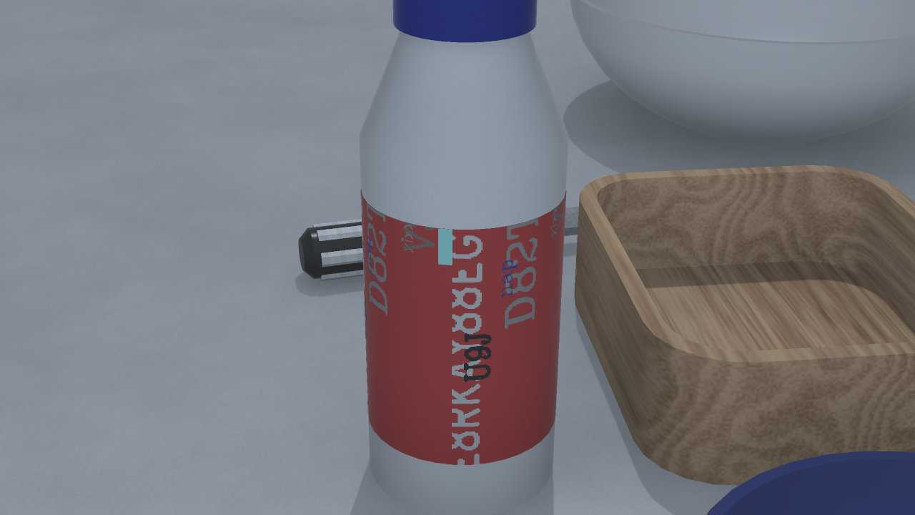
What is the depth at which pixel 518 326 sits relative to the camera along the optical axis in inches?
10.50

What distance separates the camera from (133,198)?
452 millimetres

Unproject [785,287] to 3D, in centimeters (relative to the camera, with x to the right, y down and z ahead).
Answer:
(10.3, 1.0, 38.4)

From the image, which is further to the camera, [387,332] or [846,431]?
[846,431]

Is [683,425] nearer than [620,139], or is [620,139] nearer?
[683,425]

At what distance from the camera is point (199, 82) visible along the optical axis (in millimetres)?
574

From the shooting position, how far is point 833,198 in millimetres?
389

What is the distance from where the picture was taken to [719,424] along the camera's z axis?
0.290 m

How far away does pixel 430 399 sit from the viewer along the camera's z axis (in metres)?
0.272

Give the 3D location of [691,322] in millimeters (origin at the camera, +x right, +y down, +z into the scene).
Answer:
(69, 19, 363)

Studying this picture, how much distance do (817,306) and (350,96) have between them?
25.8 centimetres

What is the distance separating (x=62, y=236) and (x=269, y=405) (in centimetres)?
13.6

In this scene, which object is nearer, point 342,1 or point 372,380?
point 372,380

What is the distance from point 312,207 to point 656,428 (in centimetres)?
18.6

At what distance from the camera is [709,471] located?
296 mm

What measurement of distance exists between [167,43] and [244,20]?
0.056 metres

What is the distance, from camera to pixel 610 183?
1.237 ft
